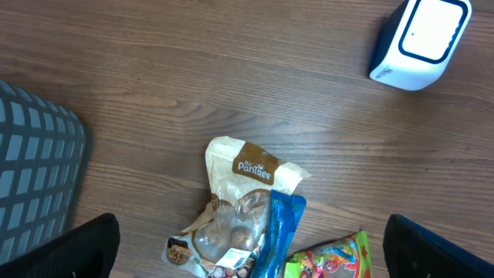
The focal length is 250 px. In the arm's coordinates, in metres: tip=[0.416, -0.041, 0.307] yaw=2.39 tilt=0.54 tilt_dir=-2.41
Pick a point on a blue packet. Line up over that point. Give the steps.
Blue packet: at (287, 205)
Going straight down, the gripper lands at: (237, 179)
Gap right in the picture ≈ 0.076 m
Gap up in the picture ≈ -0.040 m
Picture right, in the arm's axes = (cos(yaw), sin(yaw)) = (cos(2.39), sin(2.39)) = (-0.731, 0.683)
Picture up, in the arm's axes = (-sin(yaw), cos(yaw)) = (-0.683, -0.731)
Move = gap right · picture right + gap up · picture up = 0.076 · (-0.731, 0.683) + (-0.040) · (-0.683, -0.731) = (-0.028, 0.081) m
Goal = tip + move = (0.416, -0.041) + (-0.028, 0.081) = (0.388, 0.040) m
Length of the move = √((-0.028)² + 0.081²) = 0.086 m
Lined up already (within 0.02 m)? 0.086 ≥ 0.02, so no
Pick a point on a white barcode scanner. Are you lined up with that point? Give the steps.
White barcode scanner: at (422, 29)
Going straight down, the gripper lands at: (237, 179)
Gap right in the picture ≈ 0.261 m
Gap up in the picture ≈ 0.215 m
Picture right, in the arm's axes = (cos(yaw), sin(yaw)) = (cos(2.39), sin(2.39)) = (-0.731, 0.683)
Picture up, in the arm's axes = (-sin(yaw), cos(yaw)) = (-0.683, -0.731)
Move = gap right · picture right + gap up · picture up = 0.261 · (-0.731, 0.683) + 0.215 · (-0.683, -0.731) = (-0.338, 0.021) m
Goal = tip + move = (0.416, -0.041) + (-0.338, 0.021) = (0.078, -0.020) m
Length of the move = √((-0.338)² + 0.021²) = 0.339 m
Lined up (within 0.02 m)? 0.339 ≥ 0.02, so no
